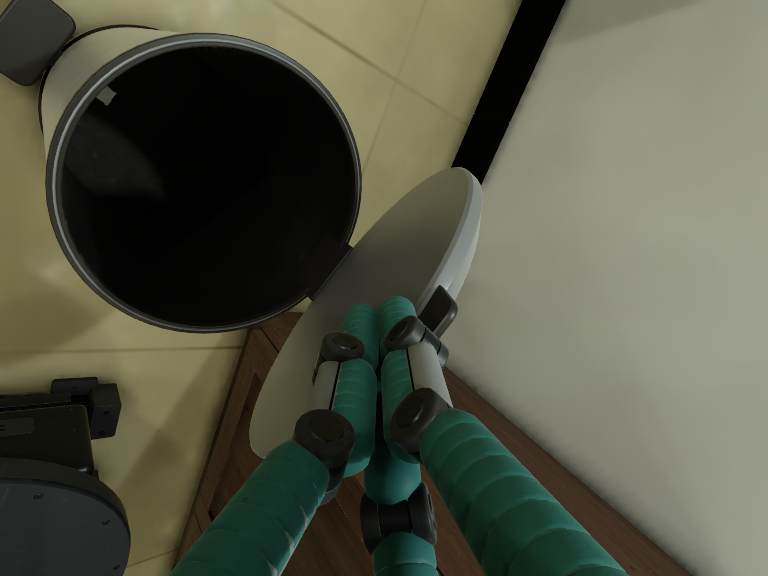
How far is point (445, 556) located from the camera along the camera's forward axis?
440 mm

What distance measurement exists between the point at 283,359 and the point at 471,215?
21.7 centimetres

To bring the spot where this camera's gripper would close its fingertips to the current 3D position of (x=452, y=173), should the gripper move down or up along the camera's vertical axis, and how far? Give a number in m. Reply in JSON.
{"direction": "up", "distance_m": 0.101}

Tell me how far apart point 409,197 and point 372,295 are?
12.9 centimetres

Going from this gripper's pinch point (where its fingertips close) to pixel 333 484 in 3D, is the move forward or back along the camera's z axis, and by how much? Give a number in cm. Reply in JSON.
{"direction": "back", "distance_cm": 7.2}

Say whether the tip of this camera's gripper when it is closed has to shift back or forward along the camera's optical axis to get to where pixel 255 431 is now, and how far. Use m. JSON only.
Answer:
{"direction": "forward", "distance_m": 0.110}

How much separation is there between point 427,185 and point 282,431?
0.211 meters

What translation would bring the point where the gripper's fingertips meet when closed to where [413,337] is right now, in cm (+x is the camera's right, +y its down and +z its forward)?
(1.0, -0.4, -4.0)

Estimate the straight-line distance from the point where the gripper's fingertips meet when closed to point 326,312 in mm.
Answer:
169

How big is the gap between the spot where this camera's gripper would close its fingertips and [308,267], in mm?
282

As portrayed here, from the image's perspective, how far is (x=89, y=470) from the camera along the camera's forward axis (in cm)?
51.7

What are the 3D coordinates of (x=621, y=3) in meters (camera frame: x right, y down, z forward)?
(0.428, -0.512, 0.714)

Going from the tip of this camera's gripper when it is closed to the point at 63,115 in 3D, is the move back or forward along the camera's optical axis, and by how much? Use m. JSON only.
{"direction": "forward", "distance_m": 0.076}

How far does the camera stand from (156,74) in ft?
1.689

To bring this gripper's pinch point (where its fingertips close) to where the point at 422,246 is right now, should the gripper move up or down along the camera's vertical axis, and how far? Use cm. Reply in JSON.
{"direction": "up", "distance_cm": 4.4}

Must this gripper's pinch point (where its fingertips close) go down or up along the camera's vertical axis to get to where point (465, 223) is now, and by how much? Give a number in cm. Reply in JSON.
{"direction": "up", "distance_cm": 5.4}

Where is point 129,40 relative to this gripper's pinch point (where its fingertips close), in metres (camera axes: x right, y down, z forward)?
(-0.195, -0.210, 0.140)

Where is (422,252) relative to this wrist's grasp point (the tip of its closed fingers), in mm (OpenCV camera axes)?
(23, -40, 62)

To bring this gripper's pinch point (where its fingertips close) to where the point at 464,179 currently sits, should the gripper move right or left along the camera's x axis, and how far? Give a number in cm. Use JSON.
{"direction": "right", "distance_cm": 5.2}

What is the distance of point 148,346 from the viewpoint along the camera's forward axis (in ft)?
2.316
